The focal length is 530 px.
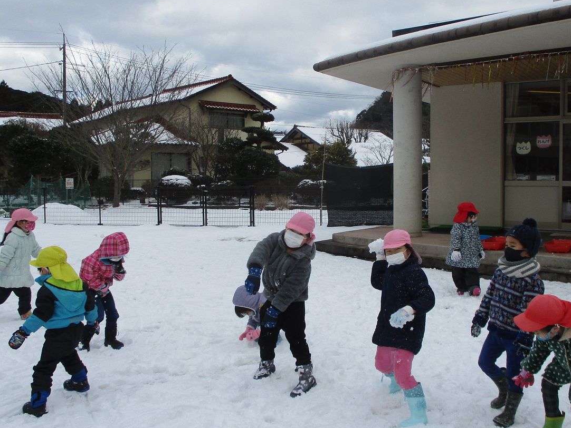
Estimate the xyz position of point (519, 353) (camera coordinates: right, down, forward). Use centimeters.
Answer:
(158, 95, 353)

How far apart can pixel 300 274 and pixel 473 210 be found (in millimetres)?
3613

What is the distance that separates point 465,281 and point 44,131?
2851cm

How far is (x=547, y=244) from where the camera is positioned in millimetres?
8278

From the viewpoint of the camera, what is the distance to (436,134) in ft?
39.8

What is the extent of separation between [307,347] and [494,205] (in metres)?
8.22

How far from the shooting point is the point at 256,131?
1349 inches

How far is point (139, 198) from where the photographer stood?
24.0 meters

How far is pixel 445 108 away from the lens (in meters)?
11.9

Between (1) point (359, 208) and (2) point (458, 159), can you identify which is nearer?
(2) point (458, 159)

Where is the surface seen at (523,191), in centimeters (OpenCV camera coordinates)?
(510, -49, 1112)

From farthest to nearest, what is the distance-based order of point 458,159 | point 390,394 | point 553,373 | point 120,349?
point 458,159 → point 120,349 → point 390,394 → point 553,373

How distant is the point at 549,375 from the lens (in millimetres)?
3187

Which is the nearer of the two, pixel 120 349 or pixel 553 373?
pixel 553 373

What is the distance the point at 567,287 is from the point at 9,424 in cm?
687

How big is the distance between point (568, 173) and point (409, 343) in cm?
867

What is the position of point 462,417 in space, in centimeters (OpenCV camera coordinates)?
(127, 146, 377)

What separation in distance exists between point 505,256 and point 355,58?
22.0 ft

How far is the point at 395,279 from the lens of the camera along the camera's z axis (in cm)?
377

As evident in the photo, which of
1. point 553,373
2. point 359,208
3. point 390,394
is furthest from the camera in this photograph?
point 359,208

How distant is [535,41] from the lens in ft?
27.3

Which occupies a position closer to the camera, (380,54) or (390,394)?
(390,394)

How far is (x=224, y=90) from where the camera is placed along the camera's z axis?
126ft
